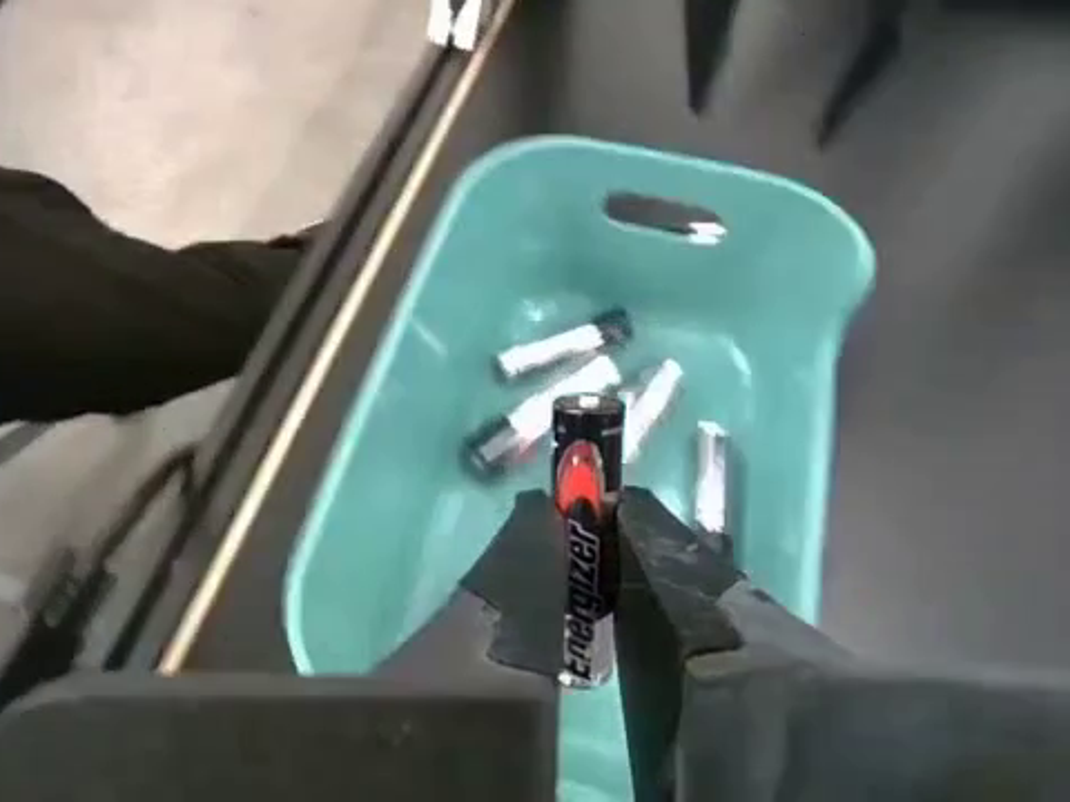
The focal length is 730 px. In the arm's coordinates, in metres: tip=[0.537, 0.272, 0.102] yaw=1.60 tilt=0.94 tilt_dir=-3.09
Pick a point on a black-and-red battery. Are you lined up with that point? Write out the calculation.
Black-and-red battery: at (582, 535)
Going straight down, the gripper lands at: (563, 529)
Gap right in the image ~ 0.001 m
Gap up in the image ~ -0.007 m
Image right, in the arm's axes = (cos(yaw), sin(yaw)) = (cos(1.60), sin(1.60)) = (-0.029, 1.000)
Image up, in the arm's axes = (-sin(yaw), cos(yaw)) = (-1.000, -0.029)
Move = gap right * image right + gap up * image up = 0.001 * (-0.029, 1.000) + (-0.007) * (-1.000, -0.029) = (0.007, 0.001) m
New position = tip + move = (0.537, 0.272) + (0.007, 0.001) = (0.544, 0.273) m
Distance to move = sqrt(0.007**2 + 0.001**2) = 0.007 m
Lined up (within 0.02 m)? 0.007 < 0.02, so yes
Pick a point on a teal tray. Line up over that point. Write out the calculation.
Teal tray: at (438, 355)
Going straight down, the gripper lands at: (563, 529)
Gap right in the image ~ -0.027 m
Gap up in the image ~ 0.069 m
Image right, in the arm's axes = (cos(yaw), sin(yaw)) = (cos(1.60), sin(1.60)) = (-0.029, 1.000)
Image up, in the arm's axes = (-sin(yaw), cos(yaw)) = (-1.000, -0.029)
Move = gap right * image right + gap up * image up = -0.027 * (-0.029, 1.000) + 0.069 * (-1.000, -0.029) = (-0.068, -0.029) m
New position = tip + move = (0.537, 0.272) + (-0.068, -0.029) = (0.469, 0.243) m
Distance to move = sqrt((-0.068)**2 + (-0.029)**2) = 0.074 m
Already lined up (within 0.02 m)? 0.074 >= 0.02, so no
